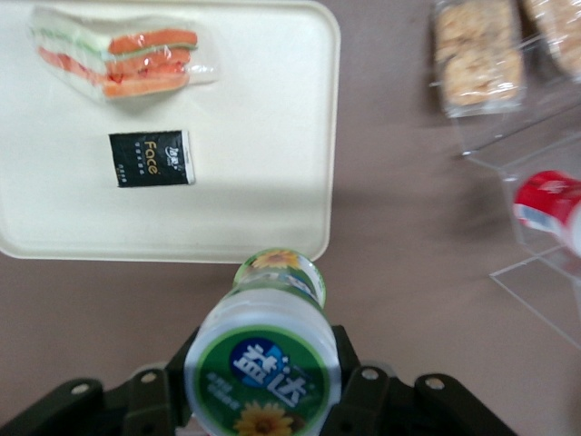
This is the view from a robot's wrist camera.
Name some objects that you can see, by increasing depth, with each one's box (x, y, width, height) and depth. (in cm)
- wrapped sandwich: [30, 7, 168, 92], 25.1 cm
- red and white can: [513, 170, 68, 87], 26.1 cm
- black tissue packet: [109, 131, 85, 56], 34.1 cm
- white tray: [0, 0, 340, 263], 36.5 cm

